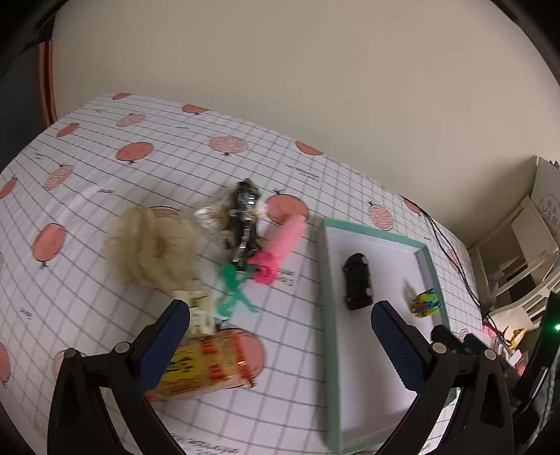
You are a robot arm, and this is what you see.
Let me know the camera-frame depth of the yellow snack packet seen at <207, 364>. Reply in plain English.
Looks like 14.5 cm.
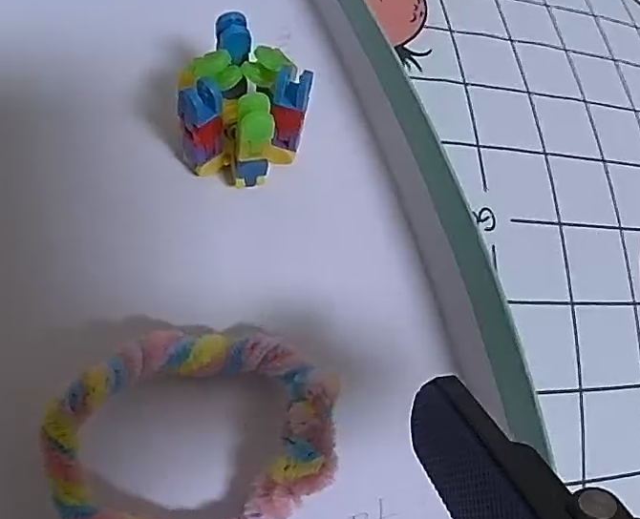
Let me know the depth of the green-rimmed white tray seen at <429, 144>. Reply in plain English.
Looks like 16.8 cm.
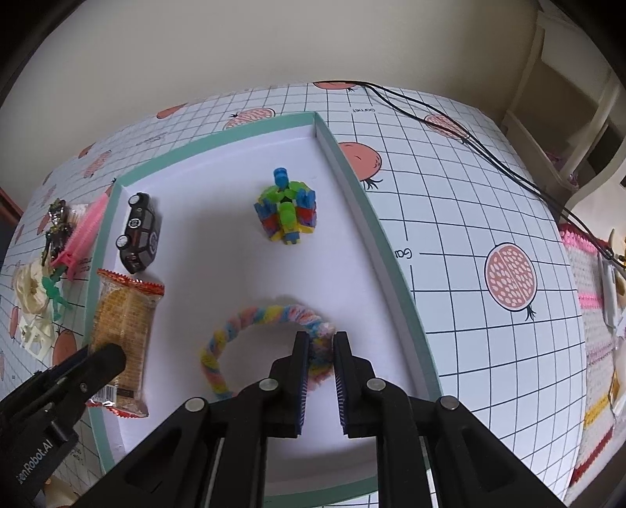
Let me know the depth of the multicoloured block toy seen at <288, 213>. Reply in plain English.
Looks like 13.1 cm.
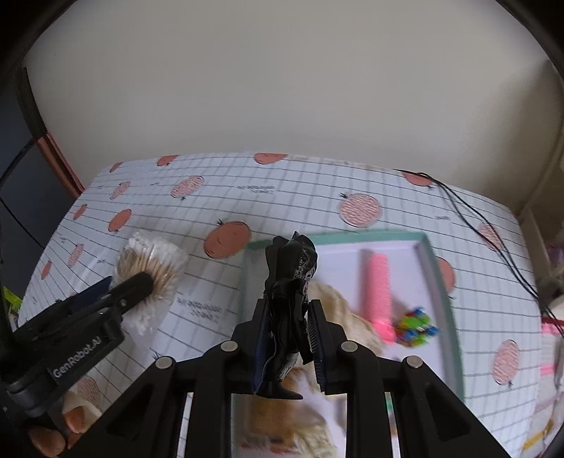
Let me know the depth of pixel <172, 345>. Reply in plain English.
Looks like 22.1 cm.
